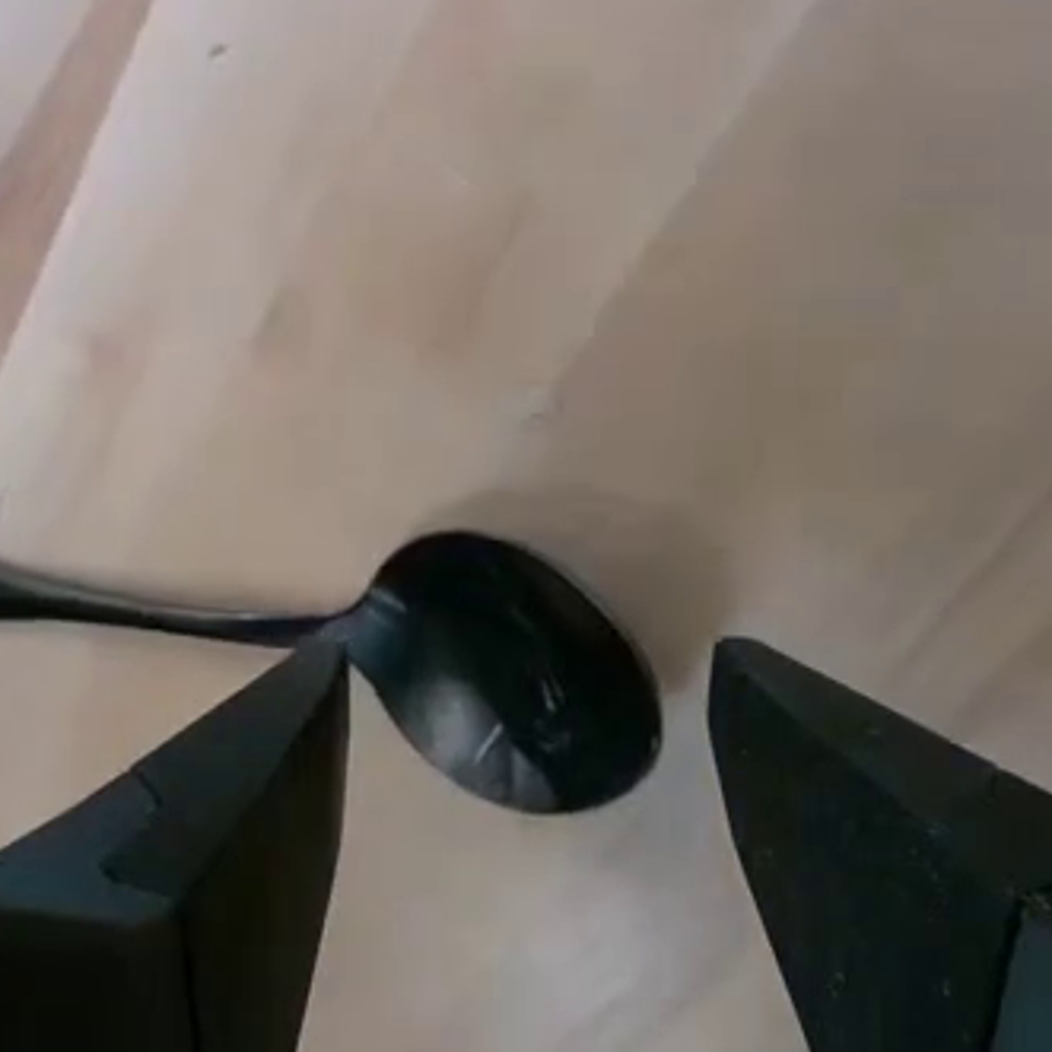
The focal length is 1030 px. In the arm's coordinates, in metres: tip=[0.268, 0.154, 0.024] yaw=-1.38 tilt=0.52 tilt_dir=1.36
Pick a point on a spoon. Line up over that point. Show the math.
Spoon: at (506, 669)
Where the gripper would land: (646, 613)
Error right in the picture ≈ -0.016 m
Error up in the picture ≈ -0.008 m
Picture right, in the arm's axes = (cos(yaw), sin(yaw)) = (cos(-1.38), sin(-1.38)) = (0.190, -0.982)
Picture up, in the arm's axes = (-sin(yaw), cos(yaw)) = (0.982, 0.190)
Move = error right × picture right + error up × picture up = -0.016 × (0.190, -0.982) + (-0.008) × (0.982, 0.190) = (-0.011, 0.014) m
Goal = tip + move = (0.268, 0.154) + (-0.011, 0.014) = (0.257, 0.168) m
Distance to move = √((-0.011)² + 0.014²) = 0.018 m
Lined up already (within 0.02 m)? 0.018 < 0.02, so yes
